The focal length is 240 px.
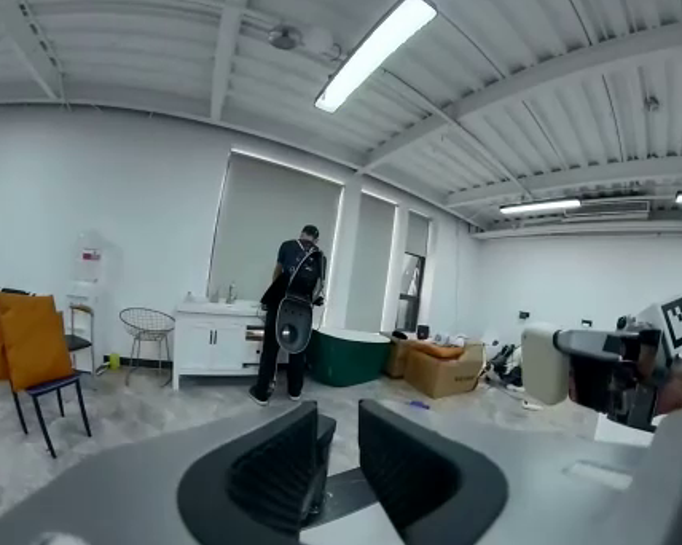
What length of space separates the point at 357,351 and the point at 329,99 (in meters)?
2.543

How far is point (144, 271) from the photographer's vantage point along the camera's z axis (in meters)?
2.161

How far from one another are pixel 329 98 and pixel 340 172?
5.577ft

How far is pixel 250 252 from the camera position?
2826 mm

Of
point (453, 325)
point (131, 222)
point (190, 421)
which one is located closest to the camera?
point (190, 421)

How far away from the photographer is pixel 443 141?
2.606 metres

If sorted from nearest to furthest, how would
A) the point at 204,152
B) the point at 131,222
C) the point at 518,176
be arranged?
1. the point at 131,222
2. the point at 204,152
3. the point at 518,176

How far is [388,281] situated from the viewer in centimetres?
394.0

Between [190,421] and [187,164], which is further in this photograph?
[187,164]

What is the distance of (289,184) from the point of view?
3063 millimetres

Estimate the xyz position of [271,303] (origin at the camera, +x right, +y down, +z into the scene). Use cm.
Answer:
(-60.0, 26.6, 202.3)

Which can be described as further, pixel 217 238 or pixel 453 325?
pixel 453 325

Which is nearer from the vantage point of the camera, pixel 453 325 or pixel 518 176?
pixel 518 176

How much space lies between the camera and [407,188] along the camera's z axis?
363.3 centimetres

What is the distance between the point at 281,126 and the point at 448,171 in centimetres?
241.9

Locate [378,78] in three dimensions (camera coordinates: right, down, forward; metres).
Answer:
(0.329, -1.739, 1.832)

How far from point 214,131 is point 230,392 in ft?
9.645

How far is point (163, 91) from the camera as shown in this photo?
1.928m

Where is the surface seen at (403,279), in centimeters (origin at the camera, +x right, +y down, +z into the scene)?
(115.3, 12.6, 432.4)

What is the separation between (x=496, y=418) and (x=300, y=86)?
13.101 ft

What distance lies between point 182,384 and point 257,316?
103.6 centimetres

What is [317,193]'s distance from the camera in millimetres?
3288

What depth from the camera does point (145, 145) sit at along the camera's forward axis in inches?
82.38
